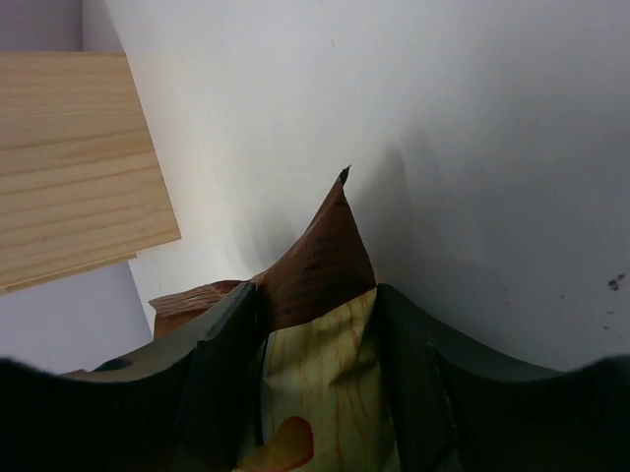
Prompt: Let me check the distance from the surface at [123, 149] to the surface at [1, 203]. I need it in millimeters. A rough figure will do.
Response: approx. 111 millimeters

Prompt: Which would the camera see as farther away: the surface at [149, 141] or the surface at [246, 208]?
Response: the surface at [149, 141]

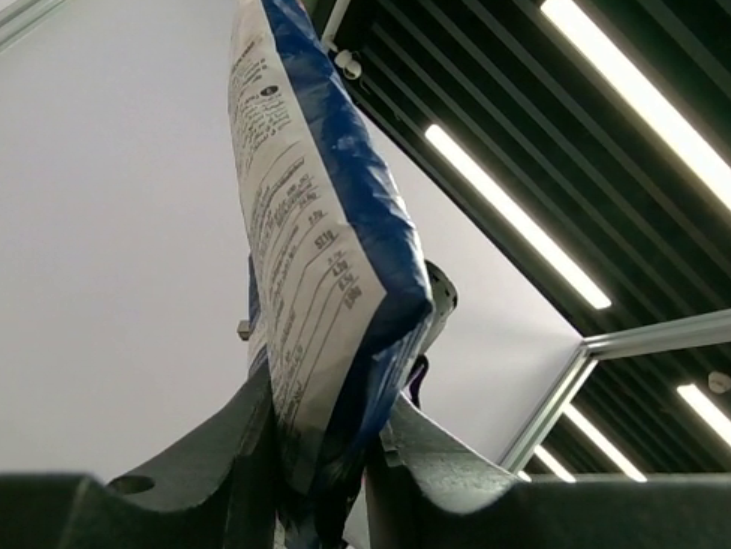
Prompt: Let me check the distance from the surface at [385, 254] to the surface at [432, 362]. I need it in millimeters. A rough figure will do.
Response: approx. 895 millimeters

Prompt: Which would the camera see as farther away: the surface at [92, 321] or the surface at [572, 131]?
Response: the surface at [572, 131]

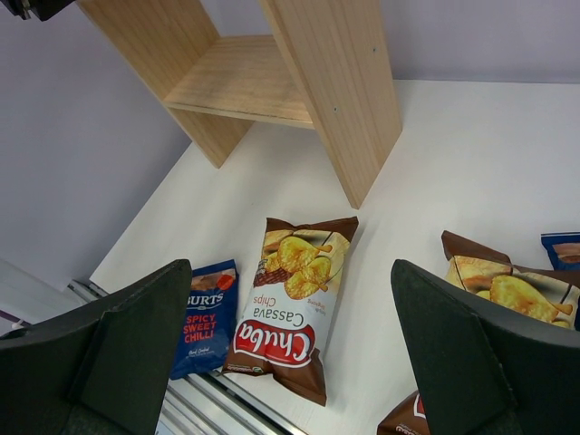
Prompt: Let me check the distance from the surface at [21, 190] to the surface at [21, 240]. I need it in millimeters. A rough figure will do.
Response: approx. 108 millimeters

